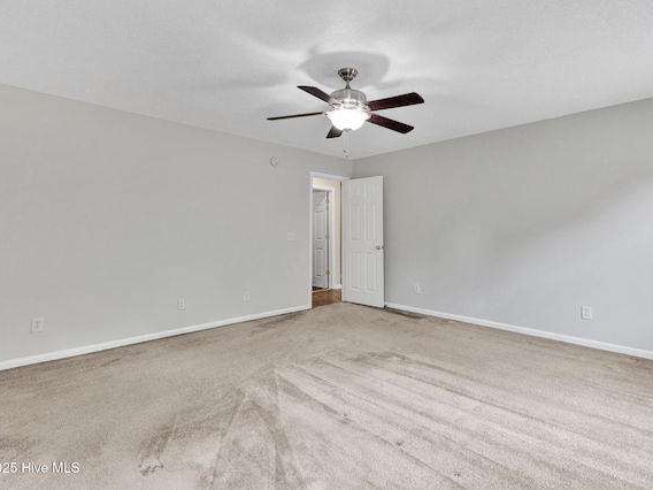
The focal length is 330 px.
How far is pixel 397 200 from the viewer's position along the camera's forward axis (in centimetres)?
529

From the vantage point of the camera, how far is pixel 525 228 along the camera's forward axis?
388 cm

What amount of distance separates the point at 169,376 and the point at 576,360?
3.69 meters

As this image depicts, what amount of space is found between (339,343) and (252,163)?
2.68 meters

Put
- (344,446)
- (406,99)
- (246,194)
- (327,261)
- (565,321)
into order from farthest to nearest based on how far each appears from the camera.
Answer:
(327,261) → (246,194) → (565,321) → (406,99) → (344,446)

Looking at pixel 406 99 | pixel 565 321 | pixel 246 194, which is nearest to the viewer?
pixel 406 99

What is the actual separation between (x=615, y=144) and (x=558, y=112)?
0.64 m

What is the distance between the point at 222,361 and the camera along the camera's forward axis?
315 cm

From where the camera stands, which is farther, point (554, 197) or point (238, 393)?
point (554, 197)

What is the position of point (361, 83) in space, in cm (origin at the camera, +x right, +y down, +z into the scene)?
(31, -141, 290)

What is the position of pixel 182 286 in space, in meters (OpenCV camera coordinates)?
(-1.71, 0.50, 4.06)

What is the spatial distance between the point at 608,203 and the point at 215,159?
14.7ft

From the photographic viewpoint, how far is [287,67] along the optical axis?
8.68ft

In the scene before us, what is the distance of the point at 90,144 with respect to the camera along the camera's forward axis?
3454 millimetres

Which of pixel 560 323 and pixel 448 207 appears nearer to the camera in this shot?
pixel 560 323

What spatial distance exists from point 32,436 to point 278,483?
1.55m

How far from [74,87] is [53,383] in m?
2.54

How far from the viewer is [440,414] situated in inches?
84.4

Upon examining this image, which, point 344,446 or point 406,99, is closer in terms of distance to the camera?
point 344,446

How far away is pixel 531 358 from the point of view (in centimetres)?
313

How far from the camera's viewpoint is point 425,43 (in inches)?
89.6

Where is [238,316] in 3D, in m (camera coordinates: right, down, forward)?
(-1.17, 0.96, 4.54)

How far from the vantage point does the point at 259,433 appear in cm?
198
